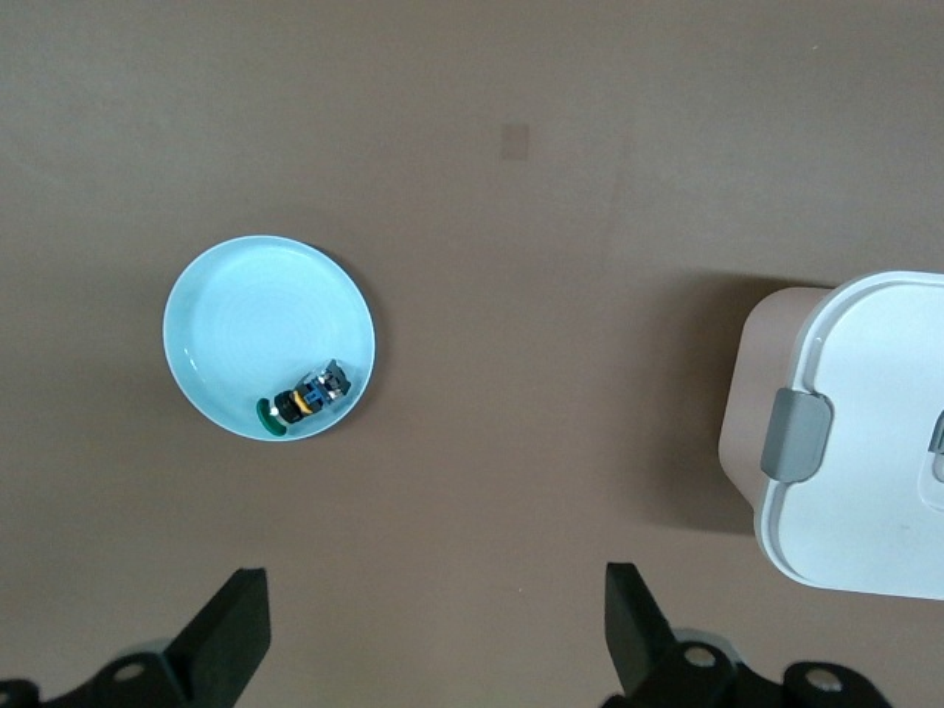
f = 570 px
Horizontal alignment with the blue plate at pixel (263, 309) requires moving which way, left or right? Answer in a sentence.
Horizontally, the blue plate at pixel (263, 309) is offset from the gripper to the left.
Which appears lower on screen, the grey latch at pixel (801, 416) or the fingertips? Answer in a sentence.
In the photo, the fingertips appear lower than the grey latch at pixel (801, 416).
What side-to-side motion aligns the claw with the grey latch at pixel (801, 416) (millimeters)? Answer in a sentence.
Compared with the fingertips, the grey latch at pixel (801, 416) sits off to the side by 228 millimeters to the right.
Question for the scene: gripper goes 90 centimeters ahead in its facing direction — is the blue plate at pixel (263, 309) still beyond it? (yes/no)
No.
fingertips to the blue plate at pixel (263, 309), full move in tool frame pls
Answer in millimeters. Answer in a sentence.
The fingertips will meet the blue plate at pixel (263, 309) after a gripper-frame move of 182 millimeters to the left, 78 millimeters up and 356 millimeters forward.
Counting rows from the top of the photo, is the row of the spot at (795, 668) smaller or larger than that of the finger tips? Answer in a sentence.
The row number is larger for the spot at (795, 668).
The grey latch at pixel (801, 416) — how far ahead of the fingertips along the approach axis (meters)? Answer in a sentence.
The grey latch at pixel (801, 416) lies ahead of the gripper tips, along the gripper axis, by 0.218 meters.
